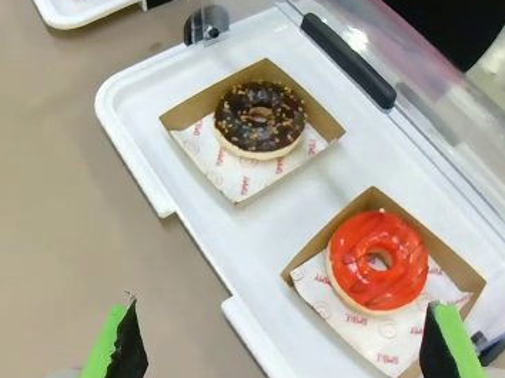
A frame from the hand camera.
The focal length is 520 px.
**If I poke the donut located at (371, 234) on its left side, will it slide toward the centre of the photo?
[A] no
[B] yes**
[A] no

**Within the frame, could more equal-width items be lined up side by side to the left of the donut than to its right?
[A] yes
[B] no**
[A] yes

